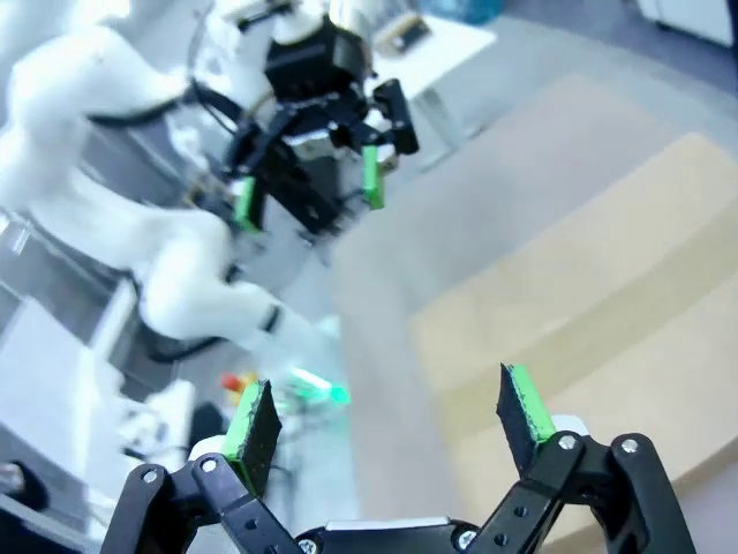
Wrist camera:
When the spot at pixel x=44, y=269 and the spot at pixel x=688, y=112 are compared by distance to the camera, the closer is the spot at pixel x=688, y=112.
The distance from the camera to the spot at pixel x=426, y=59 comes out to 128 cm.
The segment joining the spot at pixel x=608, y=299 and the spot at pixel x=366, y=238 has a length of 53 cm.
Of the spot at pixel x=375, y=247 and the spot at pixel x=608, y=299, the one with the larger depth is the spot at pixel x=375, y=247.
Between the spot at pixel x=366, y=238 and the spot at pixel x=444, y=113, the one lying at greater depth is the spot at pixel x=444, y=113.
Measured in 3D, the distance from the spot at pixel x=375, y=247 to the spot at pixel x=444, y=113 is 82 cm.
